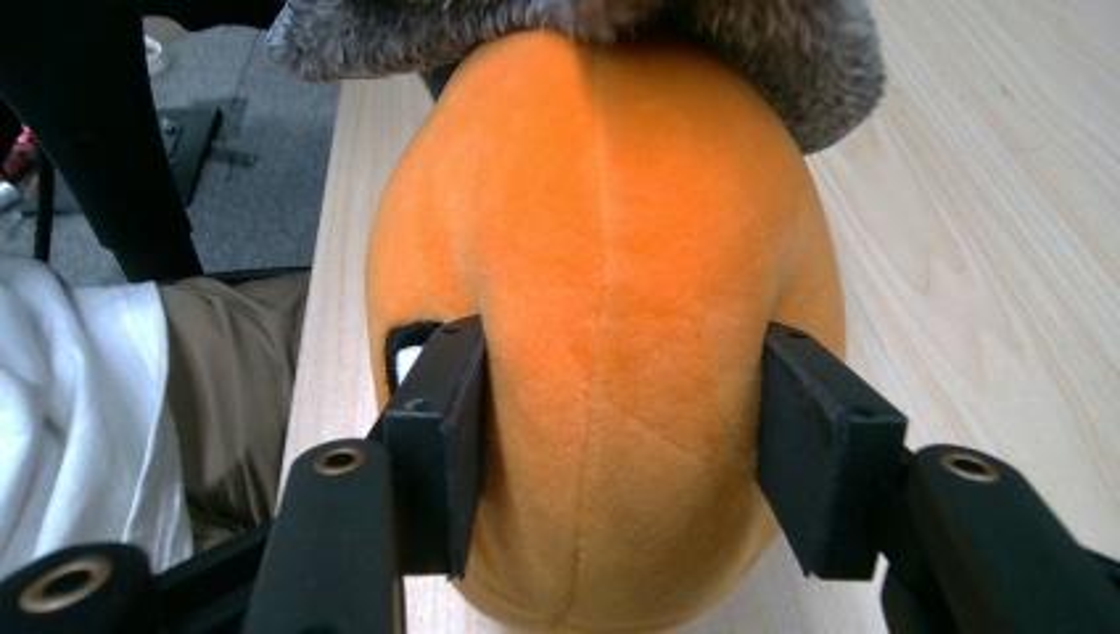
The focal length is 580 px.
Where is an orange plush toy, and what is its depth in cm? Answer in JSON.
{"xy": [600, 217], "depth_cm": 8.4}
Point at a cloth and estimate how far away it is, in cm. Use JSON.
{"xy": [91, 490], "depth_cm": 22.2}
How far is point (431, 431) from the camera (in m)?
0.068
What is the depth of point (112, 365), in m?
0.260
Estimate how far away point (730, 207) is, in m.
0.087
